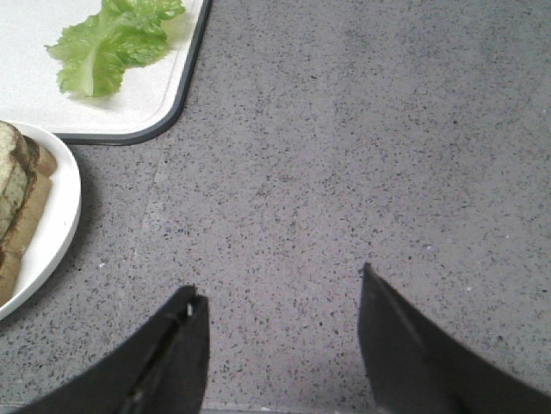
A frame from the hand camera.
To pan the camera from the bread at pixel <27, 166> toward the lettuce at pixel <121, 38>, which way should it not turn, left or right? left
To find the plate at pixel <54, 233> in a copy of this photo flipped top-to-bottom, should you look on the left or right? left
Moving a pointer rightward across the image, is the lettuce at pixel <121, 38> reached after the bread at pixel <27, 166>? yes
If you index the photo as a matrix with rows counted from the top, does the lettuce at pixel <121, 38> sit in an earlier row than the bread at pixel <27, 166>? yes
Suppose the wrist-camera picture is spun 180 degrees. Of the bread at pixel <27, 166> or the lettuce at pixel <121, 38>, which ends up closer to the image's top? the bread
